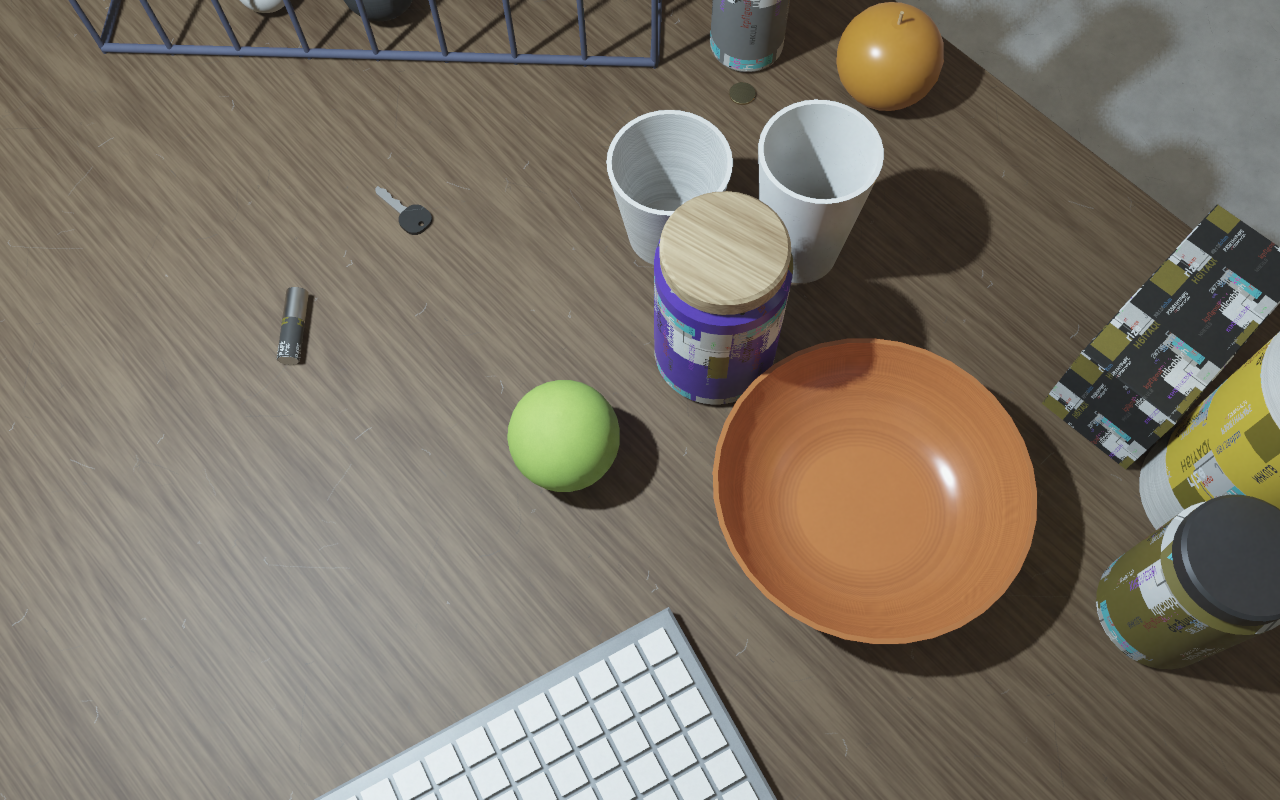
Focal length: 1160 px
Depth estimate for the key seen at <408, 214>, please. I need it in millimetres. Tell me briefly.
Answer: 787 millimeters, roughly.
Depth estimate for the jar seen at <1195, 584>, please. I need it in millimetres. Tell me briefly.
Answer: 563 millimeters, roughly.
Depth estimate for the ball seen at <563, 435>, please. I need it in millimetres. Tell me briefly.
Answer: 656 millimeters, roughly.
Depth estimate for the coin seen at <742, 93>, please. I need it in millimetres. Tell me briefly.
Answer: 825 millimeters, roughly.
